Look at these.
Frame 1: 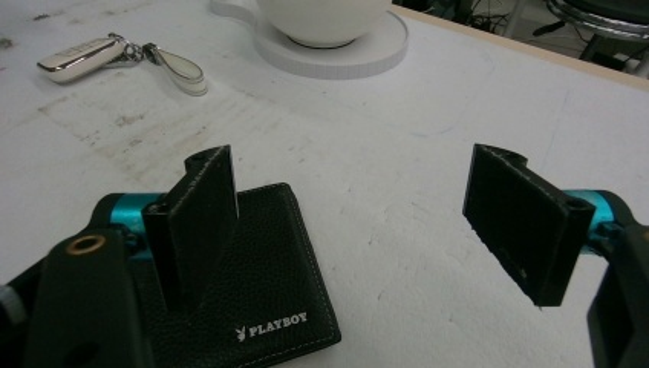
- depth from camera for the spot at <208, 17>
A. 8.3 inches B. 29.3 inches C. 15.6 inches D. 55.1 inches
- C.
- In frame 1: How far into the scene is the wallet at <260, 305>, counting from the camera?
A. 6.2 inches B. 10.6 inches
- A.
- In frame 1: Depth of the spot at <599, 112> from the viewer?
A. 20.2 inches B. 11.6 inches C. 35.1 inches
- B.
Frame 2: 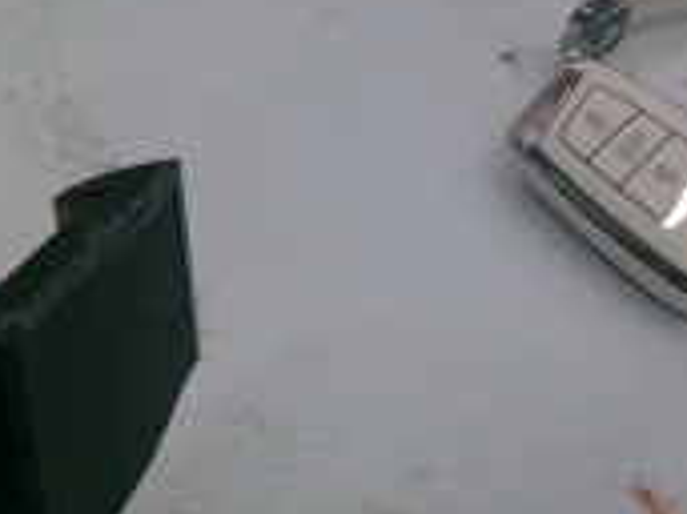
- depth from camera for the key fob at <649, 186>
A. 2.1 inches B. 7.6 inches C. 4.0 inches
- B.
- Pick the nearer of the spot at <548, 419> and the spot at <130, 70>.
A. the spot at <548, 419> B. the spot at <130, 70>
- A.
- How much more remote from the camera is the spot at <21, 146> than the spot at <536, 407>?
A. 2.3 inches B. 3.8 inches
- A.
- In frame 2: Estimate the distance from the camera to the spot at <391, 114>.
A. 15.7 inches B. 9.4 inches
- B.
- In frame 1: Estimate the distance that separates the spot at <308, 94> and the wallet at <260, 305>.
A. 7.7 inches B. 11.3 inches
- A.
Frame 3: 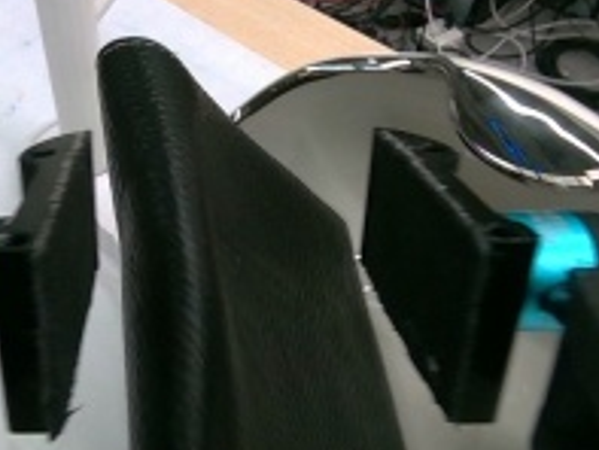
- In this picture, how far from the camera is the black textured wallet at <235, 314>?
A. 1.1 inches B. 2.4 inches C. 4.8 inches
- C.
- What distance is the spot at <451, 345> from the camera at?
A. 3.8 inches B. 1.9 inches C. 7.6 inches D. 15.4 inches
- A.
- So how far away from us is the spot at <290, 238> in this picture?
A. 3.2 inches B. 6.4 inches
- B.
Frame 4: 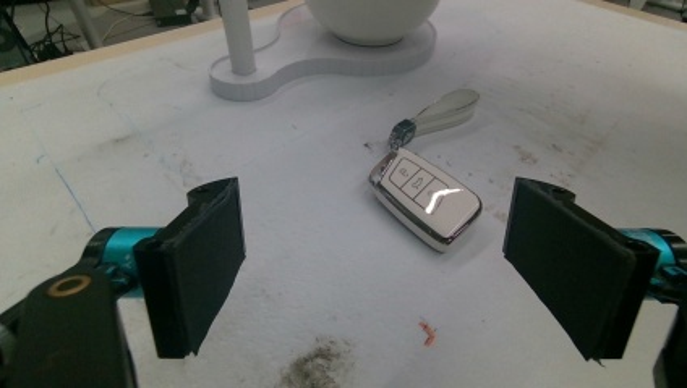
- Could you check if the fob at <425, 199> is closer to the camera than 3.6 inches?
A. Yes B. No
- B.
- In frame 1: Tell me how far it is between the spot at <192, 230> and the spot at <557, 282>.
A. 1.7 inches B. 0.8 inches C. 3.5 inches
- C.
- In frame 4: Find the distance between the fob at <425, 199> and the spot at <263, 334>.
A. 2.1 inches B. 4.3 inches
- B.
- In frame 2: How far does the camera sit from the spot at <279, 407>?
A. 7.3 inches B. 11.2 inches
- A.
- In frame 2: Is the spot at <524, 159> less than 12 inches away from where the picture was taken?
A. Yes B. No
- A.
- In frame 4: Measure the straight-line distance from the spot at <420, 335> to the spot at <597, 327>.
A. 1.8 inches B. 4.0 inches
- B.
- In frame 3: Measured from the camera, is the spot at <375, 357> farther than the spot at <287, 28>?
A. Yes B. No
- B.
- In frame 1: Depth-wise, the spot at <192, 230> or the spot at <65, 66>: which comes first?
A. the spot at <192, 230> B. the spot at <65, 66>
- A.
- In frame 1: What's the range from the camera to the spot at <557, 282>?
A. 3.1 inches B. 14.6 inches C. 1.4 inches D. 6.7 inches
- A.
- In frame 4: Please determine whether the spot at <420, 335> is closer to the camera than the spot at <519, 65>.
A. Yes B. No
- A.
